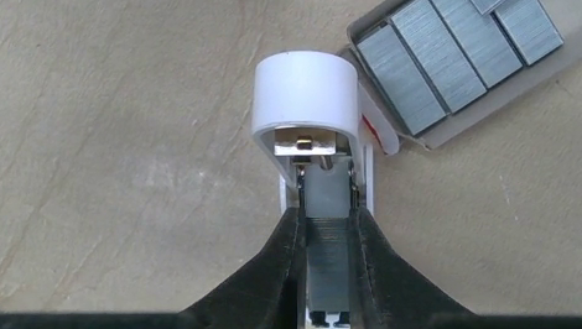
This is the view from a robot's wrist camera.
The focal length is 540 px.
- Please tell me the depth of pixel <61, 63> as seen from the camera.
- roughly 0.185 m
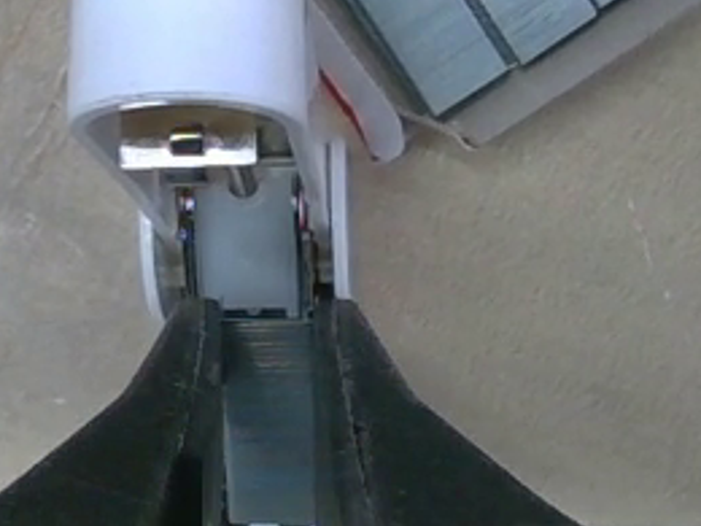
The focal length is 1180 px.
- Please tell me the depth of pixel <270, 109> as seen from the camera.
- roughly 0.104 m
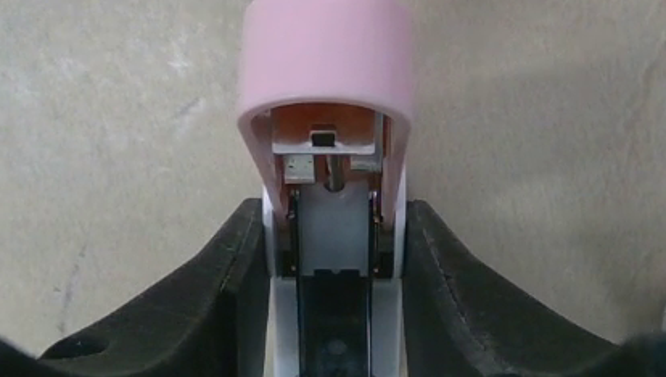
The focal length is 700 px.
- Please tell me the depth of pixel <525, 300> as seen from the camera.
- roughly 0.092 m
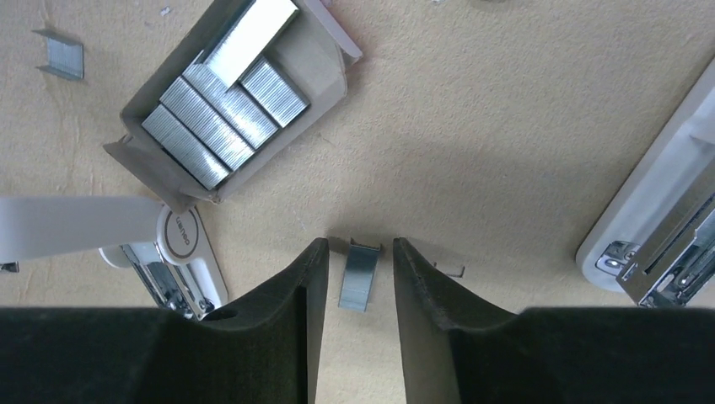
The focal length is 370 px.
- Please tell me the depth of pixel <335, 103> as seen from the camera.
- roughly 0.117 m
